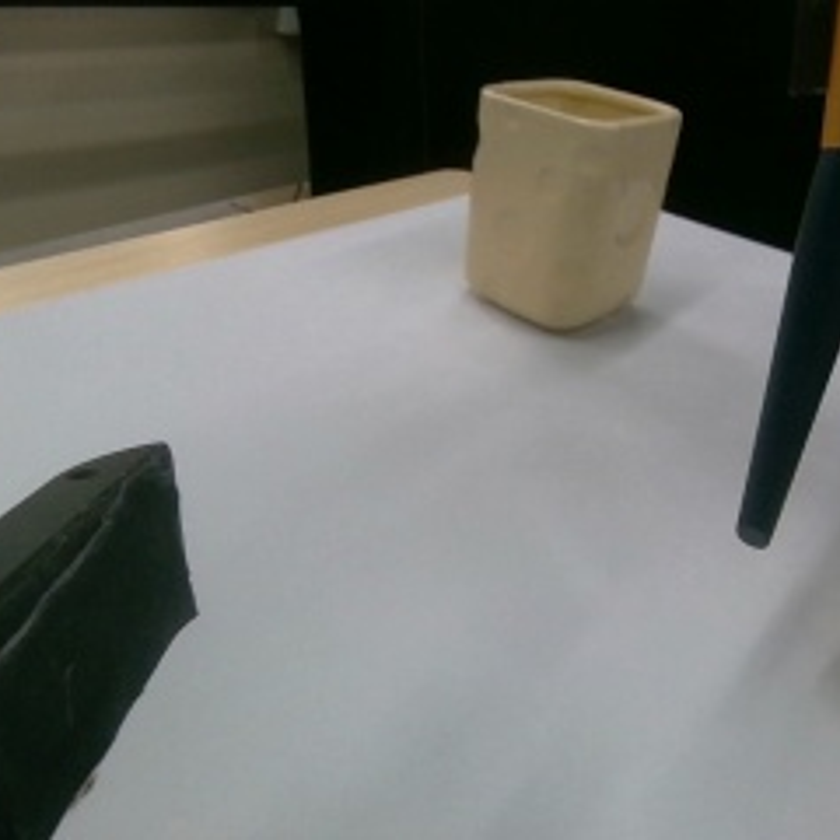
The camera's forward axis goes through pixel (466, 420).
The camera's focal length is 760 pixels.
Question: What is the position of the cup expressed in the camera frame? Axes: x forward, y left, z up. Answer in millimeters.
Answer: 343, -49, 123

